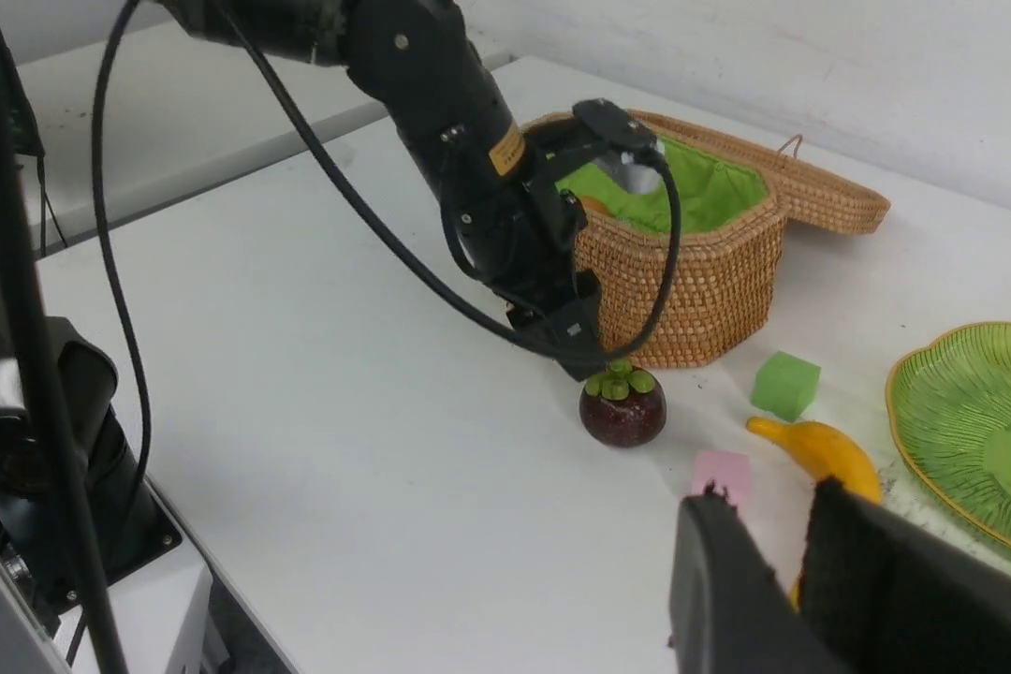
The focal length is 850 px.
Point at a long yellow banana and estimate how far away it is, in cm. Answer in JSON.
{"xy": [814, 443], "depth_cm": 60.2}
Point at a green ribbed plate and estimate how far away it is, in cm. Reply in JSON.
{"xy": [952, 382], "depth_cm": 65.0}
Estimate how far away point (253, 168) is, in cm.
122.2
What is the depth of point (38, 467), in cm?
52.6
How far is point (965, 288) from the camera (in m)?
0.768
